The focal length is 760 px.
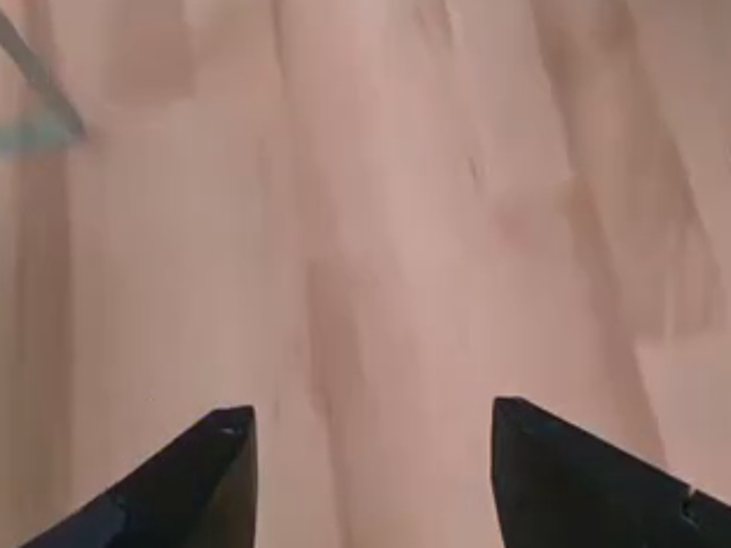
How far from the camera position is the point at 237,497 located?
8.5cm

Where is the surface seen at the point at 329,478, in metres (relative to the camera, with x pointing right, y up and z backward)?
(-0.016, -0.087, -0.319)

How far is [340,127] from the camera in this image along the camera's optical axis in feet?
1.26

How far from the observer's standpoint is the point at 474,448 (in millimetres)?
324

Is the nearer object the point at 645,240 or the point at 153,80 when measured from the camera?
the point at 645,240

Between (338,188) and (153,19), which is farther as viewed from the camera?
(153,19)

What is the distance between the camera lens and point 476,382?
335 millimetres

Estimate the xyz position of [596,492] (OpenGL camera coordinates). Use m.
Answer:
(0.023, -0.022, -0.076)

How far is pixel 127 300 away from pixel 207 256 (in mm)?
43

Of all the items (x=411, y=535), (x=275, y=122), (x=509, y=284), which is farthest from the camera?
(x=275, y=122)

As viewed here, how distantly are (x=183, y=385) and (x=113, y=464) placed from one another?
46 mm

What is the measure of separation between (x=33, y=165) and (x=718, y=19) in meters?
0.36

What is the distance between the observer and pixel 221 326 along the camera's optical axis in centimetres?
34.4

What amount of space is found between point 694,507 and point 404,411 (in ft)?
0.85

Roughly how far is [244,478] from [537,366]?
266mm

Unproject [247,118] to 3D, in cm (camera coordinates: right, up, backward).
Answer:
(-6.1, 7.9, -38.7)

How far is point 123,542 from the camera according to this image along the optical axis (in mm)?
62

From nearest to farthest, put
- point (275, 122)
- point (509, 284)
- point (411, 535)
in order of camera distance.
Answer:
point (411, 535), point (509, 284), point (275, 122)

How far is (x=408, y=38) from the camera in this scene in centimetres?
40.4

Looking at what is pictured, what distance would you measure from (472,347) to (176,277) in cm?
14.0

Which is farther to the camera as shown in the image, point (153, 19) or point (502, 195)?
point (153, 19)

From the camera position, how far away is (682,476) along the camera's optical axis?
1.046ft

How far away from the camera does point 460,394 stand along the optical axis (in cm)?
33.2
